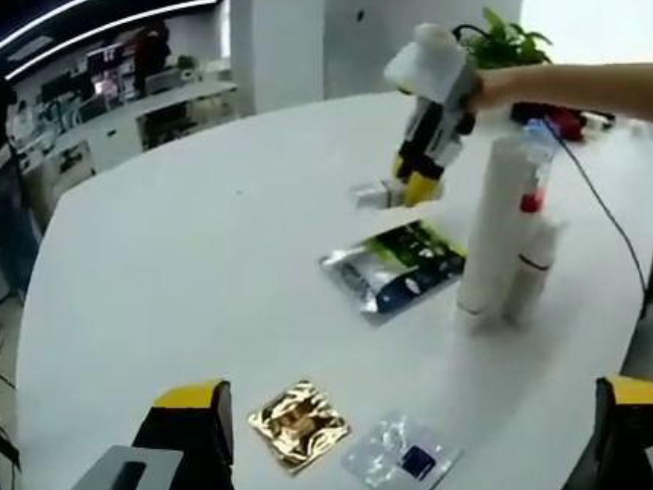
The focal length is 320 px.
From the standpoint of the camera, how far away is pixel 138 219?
0.527 m

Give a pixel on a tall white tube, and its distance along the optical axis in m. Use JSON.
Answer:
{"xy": [494, 228], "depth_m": 0.203}

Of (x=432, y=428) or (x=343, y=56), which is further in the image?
(x=343, y=56)

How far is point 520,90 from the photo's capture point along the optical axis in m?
0.267

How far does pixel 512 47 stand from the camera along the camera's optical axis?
2.384ft

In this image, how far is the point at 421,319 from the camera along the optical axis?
29.8 cm

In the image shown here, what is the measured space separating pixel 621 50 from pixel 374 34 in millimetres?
2128

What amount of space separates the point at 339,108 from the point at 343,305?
88.2cm

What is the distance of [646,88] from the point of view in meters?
0.173

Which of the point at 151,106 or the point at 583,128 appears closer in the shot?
the point at 583,128

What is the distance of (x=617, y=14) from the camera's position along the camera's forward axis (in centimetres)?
97.2

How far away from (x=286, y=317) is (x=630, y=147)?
1.330 meters

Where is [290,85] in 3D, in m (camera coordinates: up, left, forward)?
(1.386, 0.376, 2.596)

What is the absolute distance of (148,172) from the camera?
719 millimetres

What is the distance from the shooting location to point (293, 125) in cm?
88.8

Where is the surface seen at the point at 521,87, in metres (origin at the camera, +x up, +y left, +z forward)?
(0.171, -0.196, 0.264)

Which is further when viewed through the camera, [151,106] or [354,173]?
[151,106]

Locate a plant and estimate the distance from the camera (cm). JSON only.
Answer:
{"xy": [506, 37], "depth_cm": 73.4}

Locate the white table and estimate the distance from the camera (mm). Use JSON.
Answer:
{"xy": [190, 252], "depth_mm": 427}

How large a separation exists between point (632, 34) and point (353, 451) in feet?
8.026
